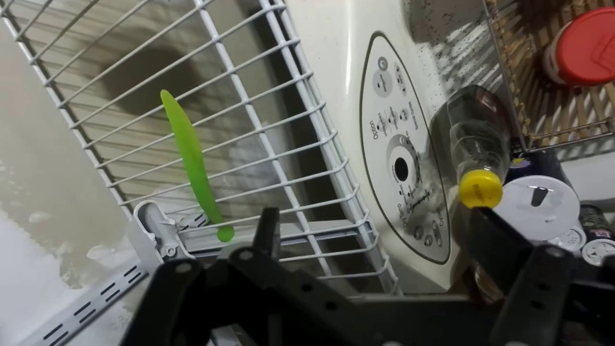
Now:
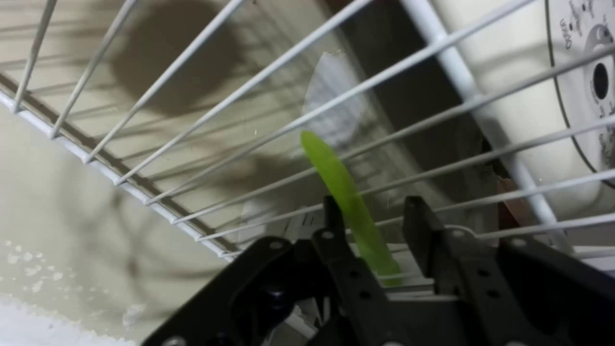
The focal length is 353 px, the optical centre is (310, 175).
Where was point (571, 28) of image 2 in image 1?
[378, 128]
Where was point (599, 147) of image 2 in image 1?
[397, 212]
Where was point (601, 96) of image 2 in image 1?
[402, 178]
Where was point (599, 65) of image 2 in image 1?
[400, 158]
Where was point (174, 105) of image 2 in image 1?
[133, 107]
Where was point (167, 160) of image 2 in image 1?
[113, 138]
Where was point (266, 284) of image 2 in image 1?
on the gripper
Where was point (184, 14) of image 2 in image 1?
[166, 59]
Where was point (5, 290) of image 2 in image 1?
out of view
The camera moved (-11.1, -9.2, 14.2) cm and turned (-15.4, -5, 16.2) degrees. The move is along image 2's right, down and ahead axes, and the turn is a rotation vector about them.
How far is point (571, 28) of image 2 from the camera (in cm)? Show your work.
Same point in image 1: (378, 128)
Lens distortion: small
Corrected for the turn = (378, 128) rotated by (15.4, 5, -16.2) degrees = (386, 0)
Disparity in x = 386 − 571 = -185 px
Pixels from centre = 386 − 310 = 76 px
Depth = (focal length × move right − pixels from centre × move ahead) / disparity = (353 × (-11.1) − 76 × 14.2) / (-185) = (-3918.3 − 1079.2) / (-185) = -4997.5 / (-185) = 27.0 cm
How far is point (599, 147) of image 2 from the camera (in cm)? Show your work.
Same point in image 1: (397, 212)
Lens distortion: small
Corrected for the turn = (397, 212) rotated by (15.4, 5, -16.2) degrees = (426, 86)
Disparity in x = 426 − 599 = -173 px
Pixels from centre = 426 − 310 = 116 px
Depth = (focal length × move right − pixels from centre × move ahead) / disparity = (353 × (-11.1) − 116 × 14.2) / (-173) = (-3918.3 − 1647.2) / (-173) = -5565.5 / (-173) = 32.2 cm
